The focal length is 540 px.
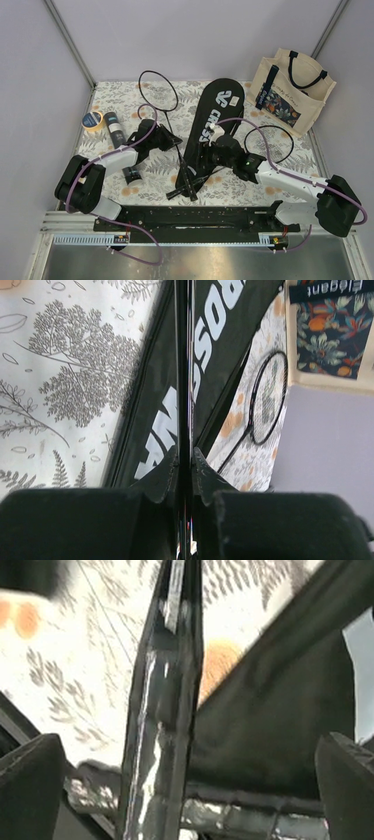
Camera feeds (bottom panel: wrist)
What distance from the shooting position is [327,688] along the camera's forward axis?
259 millimetres

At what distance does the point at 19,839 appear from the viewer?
0.118 meters

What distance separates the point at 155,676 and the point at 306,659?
114 mm

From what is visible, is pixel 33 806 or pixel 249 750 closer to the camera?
pixel 33 806

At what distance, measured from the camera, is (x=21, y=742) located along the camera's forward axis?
40.7cm

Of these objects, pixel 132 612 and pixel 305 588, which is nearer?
pixel 305 588

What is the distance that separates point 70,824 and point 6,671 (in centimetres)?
12.9

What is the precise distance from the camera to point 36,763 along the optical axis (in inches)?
5.09

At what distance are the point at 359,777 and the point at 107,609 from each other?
268 mm

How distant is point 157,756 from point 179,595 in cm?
5.3

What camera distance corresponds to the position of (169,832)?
0.180 metres

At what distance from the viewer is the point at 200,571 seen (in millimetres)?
183

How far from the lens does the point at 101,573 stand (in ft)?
1.173

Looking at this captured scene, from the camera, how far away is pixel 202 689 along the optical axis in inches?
12.23

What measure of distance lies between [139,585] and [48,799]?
22.1 cm

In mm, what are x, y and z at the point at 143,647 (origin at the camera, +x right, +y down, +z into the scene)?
(-14, -17, 179)

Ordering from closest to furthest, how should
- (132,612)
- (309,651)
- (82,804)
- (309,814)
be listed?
(309,814), (309,651), (82,804), (132,612)

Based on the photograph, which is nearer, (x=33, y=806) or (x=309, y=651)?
(x=33, y=806)

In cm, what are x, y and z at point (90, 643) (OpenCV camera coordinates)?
(-6.5, -3.8, 36.4)

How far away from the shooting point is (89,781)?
30.2 centimetres

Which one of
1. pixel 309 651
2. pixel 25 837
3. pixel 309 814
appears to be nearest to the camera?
pixel 25 837

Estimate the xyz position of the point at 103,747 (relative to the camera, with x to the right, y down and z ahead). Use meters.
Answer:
(-0.055, 0.031, 0.359)

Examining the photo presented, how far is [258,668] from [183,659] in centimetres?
10.9
